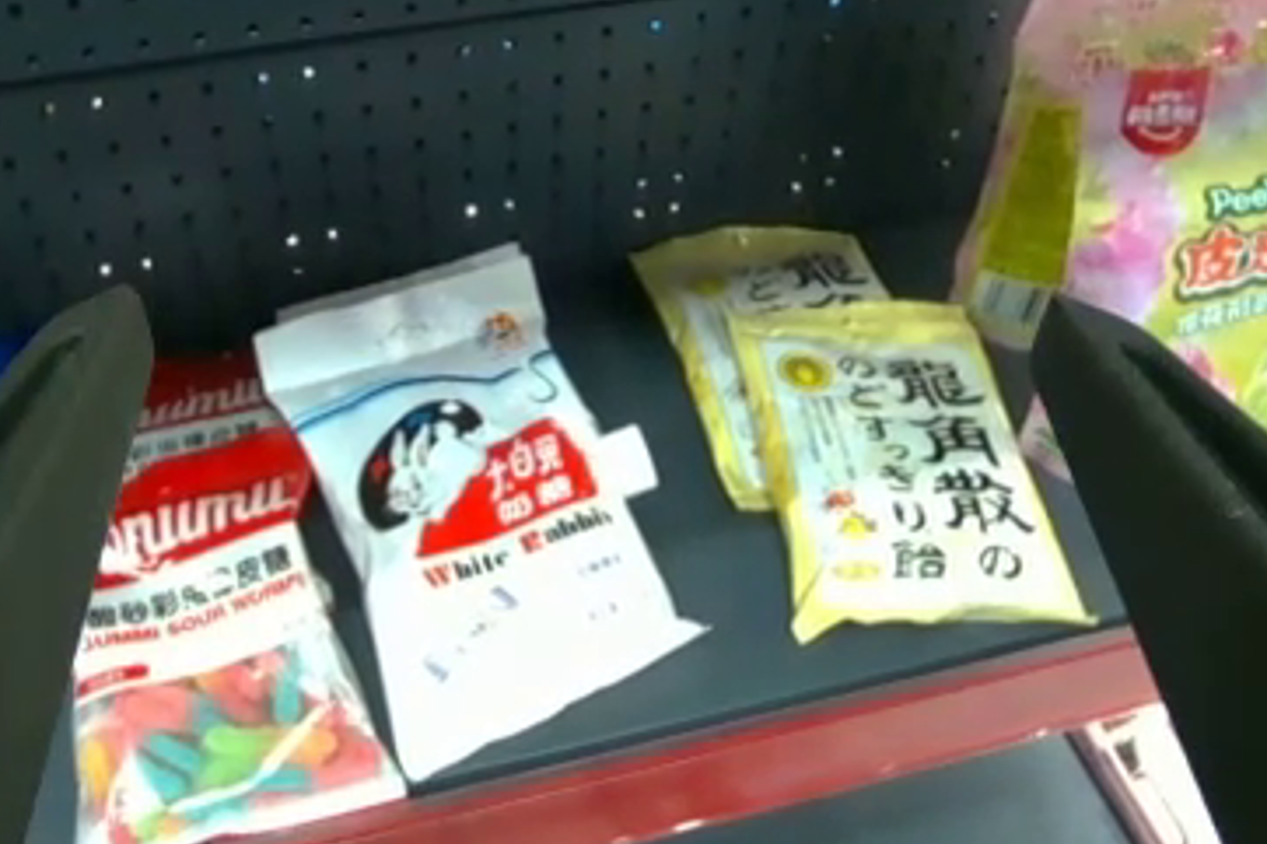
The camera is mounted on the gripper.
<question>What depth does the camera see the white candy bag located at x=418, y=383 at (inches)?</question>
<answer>About 21.5 in</answer>
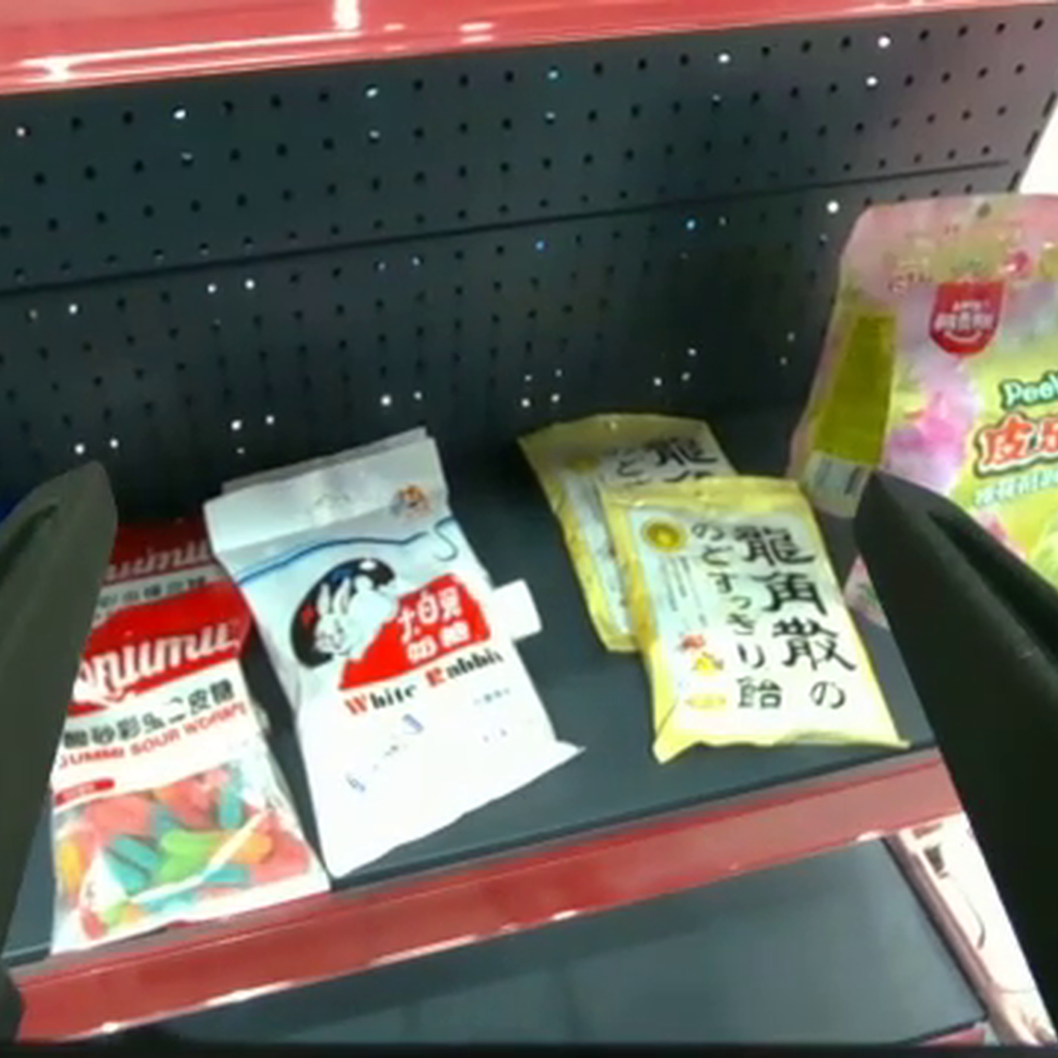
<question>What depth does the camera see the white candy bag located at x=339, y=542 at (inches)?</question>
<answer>About 21.6 in</answer>
